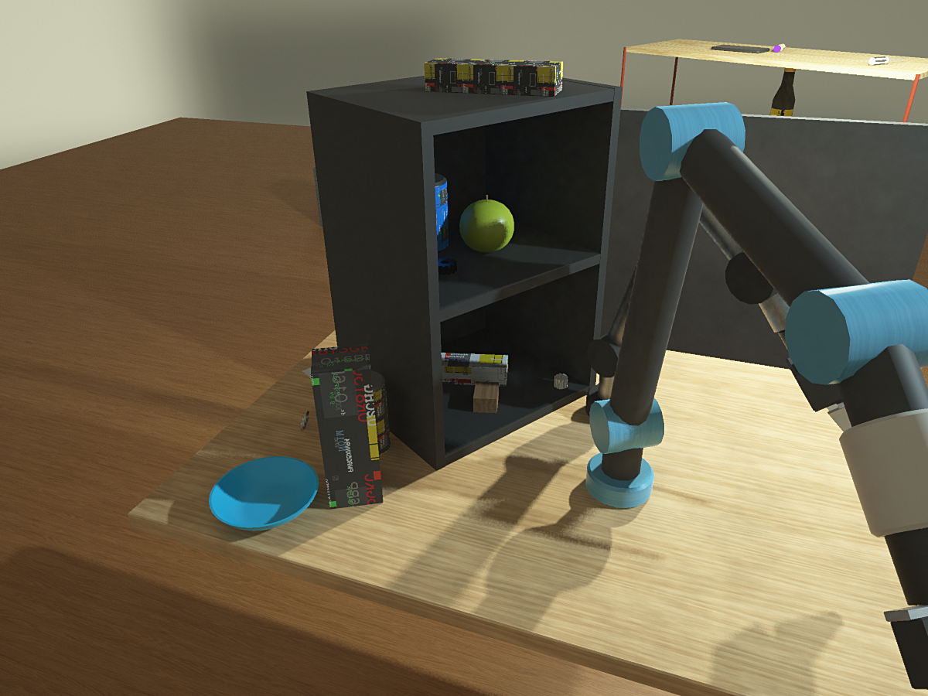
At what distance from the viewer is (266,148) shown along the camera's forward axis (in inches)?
220.59

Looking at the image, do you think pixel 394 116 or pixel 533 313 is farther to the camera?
pixel 533 313

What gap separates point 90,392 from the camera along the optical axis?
2485 millimetres

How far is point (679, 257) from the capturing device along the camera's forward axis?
2.436ft

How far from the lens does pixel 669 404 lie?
3.817ft

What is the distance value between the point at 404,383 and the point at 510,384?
0.245 m

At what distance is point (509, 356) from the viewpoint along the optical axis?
1280mm

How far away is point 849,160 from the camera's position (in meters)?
1.378

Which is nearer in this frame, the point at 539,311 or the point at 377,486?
the point at 377,486

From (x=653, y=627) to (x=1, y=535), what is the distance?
1.822 metres

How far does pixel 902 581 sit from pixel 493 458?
0.639 meters

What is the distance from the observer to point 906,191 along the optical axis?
4.490 ft

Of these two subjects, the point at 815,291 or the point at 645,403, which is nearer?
the point at 815,291

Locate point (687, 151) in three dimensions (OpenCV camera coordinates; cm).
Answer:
(20.9, -18.4, 65.5)

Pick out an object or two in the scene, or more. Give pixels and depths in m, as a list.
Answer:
- block (486, 397): 1.115 m

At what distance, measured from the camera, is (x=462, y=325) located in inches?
52.58

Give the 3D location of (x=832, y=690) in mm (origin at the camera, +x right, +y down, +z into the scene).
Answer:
(375, 349, 712)

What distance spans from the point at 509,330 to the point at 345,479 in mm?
499
